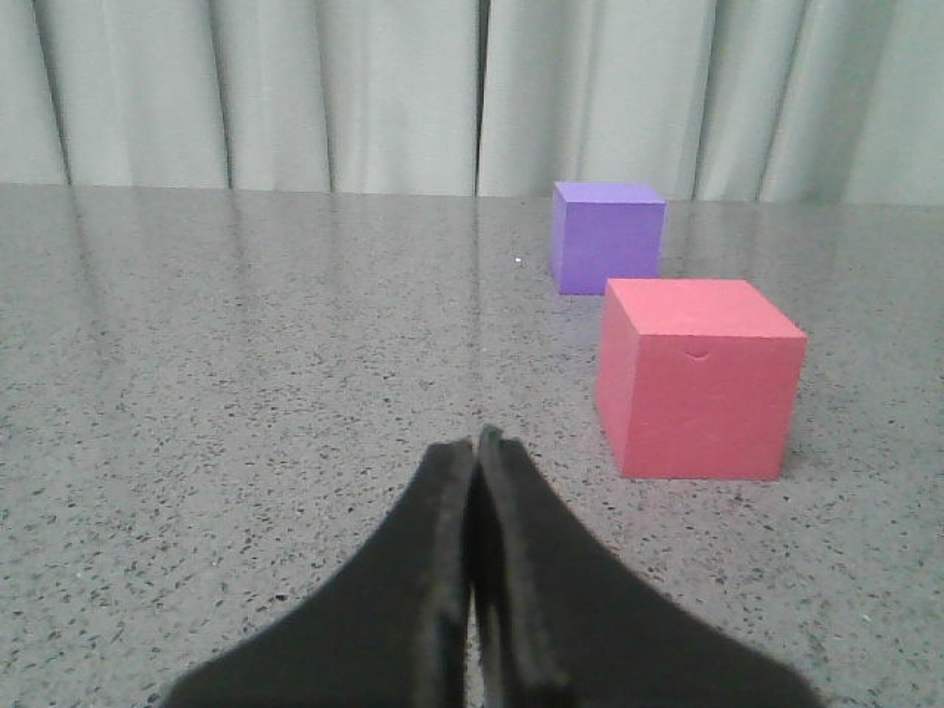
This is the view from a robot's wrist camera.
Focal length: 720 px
In the robot's view, is the pink cube @ 699,354 wider than 53 millimeters? Format: JSON
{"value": true}
For moving the pink cube @ 699,354 to the purple cube @ 608,221, state the direction in the image: up or down. Format: JSON
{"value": "up"}
Along the camera's depth axis, is the purple cube @ 608,221 closer or farther than the pink cube @ 699,354? Format: JSON
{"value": "farther"}
Horizontally speaking, does the pink cube @ 699,354 need to move left or right to be in the middle of the image? Format: JSON
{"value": "left"}
